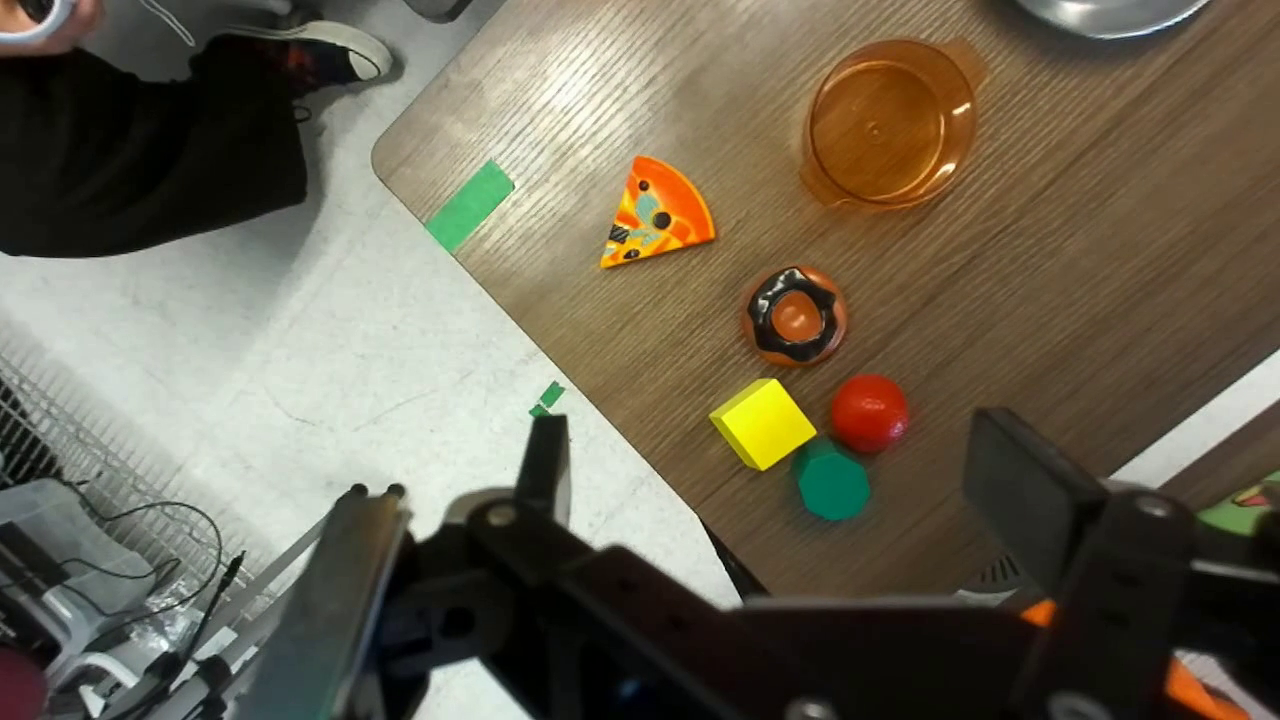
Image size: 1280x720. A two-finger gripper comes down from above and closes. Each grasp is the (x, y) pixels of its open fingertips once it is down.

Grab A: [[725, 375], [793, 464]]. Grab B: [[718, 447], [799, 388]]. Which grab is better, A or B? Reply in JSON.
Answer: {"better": "B", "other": "blocked"}

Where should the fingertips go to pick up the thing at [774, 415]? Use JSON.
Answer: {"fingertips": [[713, 452], [806, 386]]}

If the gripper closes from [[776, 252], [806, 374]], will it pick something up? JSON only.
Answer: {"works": true}

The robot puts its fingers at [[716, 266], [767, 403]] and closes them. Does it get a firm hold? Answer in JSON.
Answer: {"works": false, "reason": "slips"}

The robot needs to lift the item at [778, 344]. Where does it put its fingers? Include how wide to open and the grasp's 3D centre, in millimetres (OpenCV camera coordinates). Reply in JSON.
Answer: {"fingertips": [[764, 254], [820, 374]], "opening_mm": 79, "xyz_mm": [92, -26, 432]}

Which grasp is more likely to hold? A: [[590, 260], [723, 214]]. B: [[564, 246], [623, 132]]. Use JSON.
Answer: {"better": "A", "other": "misses"}

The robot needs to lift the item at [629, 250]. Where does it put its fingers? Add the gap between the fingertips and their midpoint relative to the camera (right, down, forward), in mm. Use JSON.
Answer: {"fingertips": [[610, 287], [675, 149]], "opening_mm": 89, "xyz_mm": [3, -83, 435]}

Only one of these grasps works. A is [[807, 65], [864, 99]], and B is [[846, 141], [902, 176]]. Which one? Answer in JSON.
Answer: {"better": "A", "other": "too_narrow"}

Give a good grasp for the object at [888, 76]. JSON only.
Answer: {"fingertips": [[917, 123], [988, 136]]}

